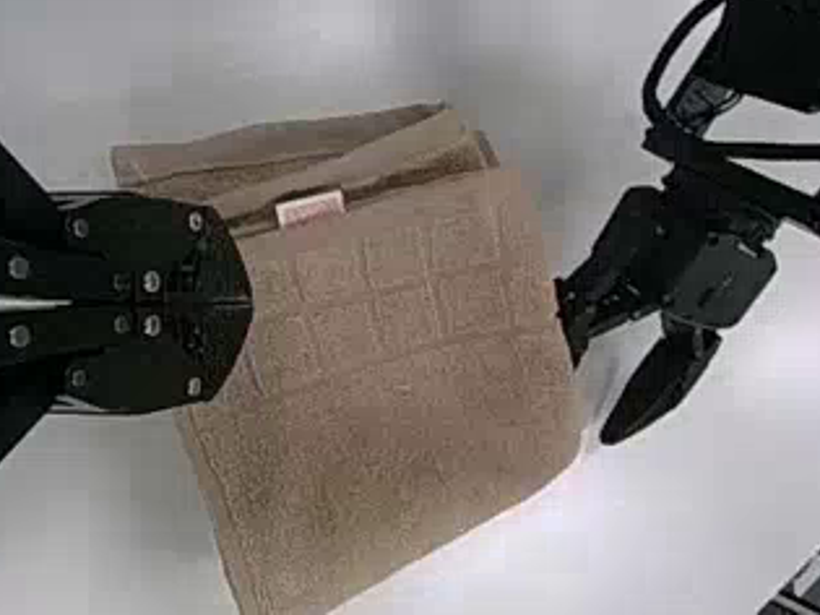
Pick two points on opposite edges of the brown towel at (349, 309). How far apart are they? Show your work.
Physical size ≈ 18.4 cm
Edge pixels: (298, 175), (439, 545)
Apparent size = √((439 - 298)² + (545 - 175)²) = 396 px
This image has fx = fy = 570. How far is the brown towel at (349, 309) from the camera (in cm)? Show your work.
Distance = focal length · physical size / apparent size = 570 · 18.4 / 396 = 26.5 cm
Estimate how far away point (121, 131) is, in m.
0.224
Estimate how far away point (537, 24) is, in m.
0.335
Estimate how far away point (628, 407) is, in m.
0.367
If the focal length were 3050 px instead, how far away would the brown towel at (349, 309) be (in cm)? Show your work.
Distance = focal length · physical size / apparent size = 3050 · 18.4 / 396 = 141.7 cm
